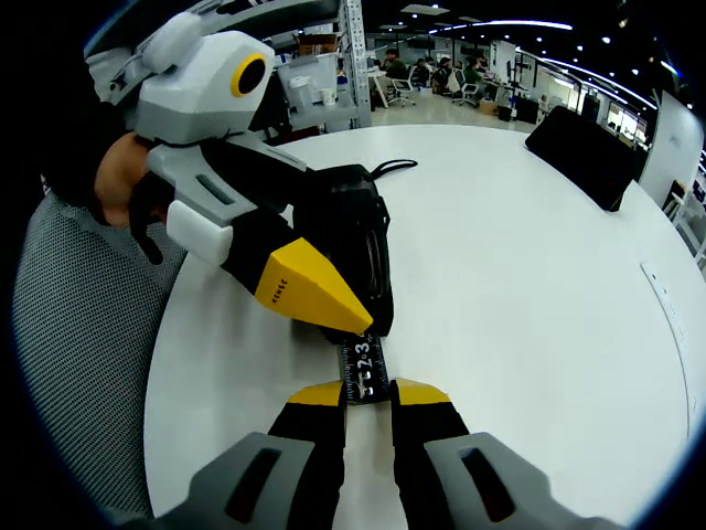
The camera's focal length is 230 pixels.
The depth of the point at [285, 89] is 27.8 inches.
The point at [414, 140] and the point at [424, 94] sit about 217.1 inches from each other.
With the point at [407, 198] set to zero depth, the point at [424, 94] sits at 152.1 inches.
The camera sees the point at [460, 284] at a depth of 6.4 inches.
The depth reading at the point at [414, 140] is 13.9 inches.
